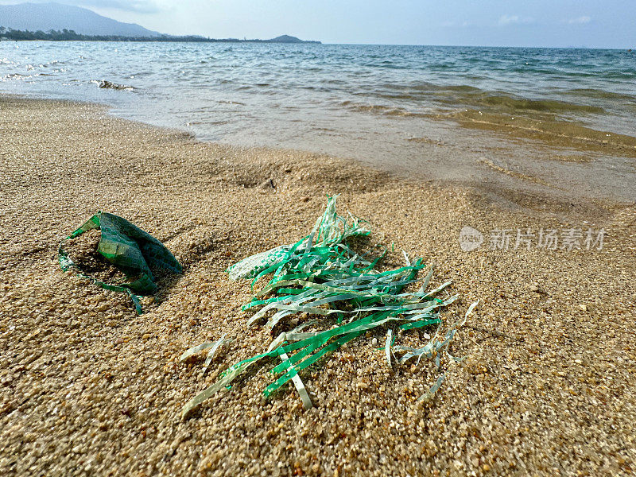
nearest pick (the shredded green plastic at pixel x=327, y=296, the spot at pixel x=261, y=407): The spot at pixel x=261, y=407.
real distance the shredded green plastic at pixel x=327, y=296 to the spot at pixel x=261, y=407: 7 centimetres.
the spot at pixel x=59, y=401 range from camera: 18 centimetres.
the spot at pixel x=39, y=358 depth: 20 centimetres.
